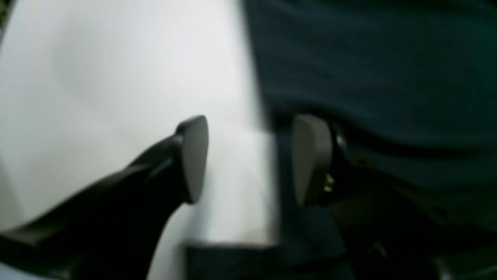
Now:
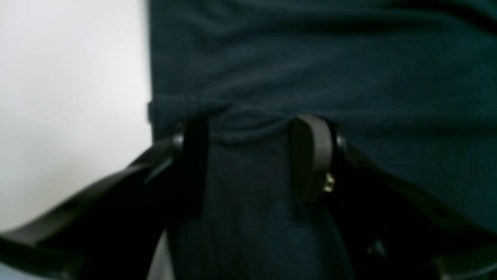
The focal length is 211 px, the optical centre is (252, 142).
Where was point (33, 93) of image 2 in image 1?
[210, 26]
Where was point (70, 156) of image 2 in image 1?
[236, 72]
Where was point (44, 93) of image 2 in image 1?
[218, 27]
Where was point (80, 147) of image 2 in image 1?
[243, 66]
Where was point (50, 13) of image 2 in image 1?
out of view
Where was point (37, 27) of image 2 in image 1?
out of view
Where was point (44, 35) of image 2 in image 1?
out of view
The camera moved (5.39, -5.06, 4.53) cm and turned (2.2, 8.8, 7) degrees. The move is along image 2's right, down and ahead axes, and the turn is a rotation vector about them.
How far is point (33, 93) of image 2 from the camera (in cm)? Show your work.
Same point in image 1: (210, 26)
Lens distortion: too large to triangulate
Depth by eye ~ 11.5 cm
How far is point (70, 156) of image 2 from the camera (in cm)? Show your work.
Same point in image 1: (236, 72)
Lens distortion: small
With the camera's turn undone = (236, 72) rotated by (-2.2, -8.8, -7) degrees = (195, 84)
Shift in x = 195 - 70 = 125 px
Pixels from centre = 195 - 252 = -57 px
Depth = (focal length * move right - pixels from centre * move ahead) / shift = (211 * 5.39 - (-57) * 4.53) / 125 = (1137.29 - (-258.21)) / 125 = 1395.5 / 125 = 11.2 cm
